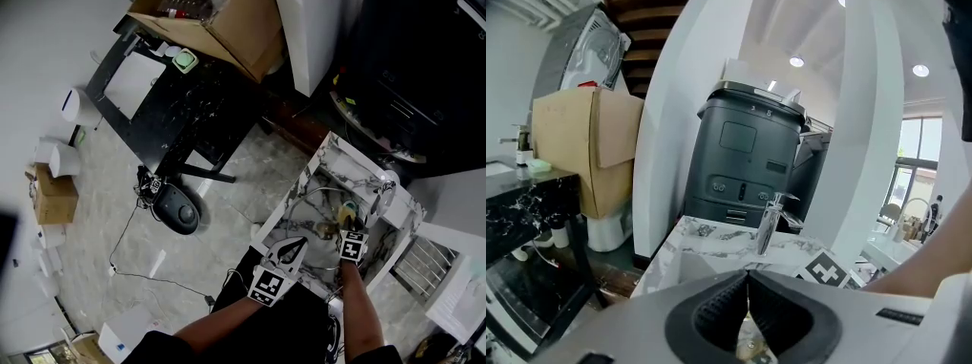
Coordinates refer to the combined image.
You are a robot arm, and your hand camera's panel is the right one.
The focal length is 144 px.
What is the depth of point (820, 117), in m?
4.250
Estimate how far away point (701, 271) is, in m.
0.325
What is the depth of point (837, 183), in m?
0.538
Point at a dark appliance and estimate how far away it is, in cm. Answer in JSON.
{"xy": [747, 164], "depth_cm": 67.3}
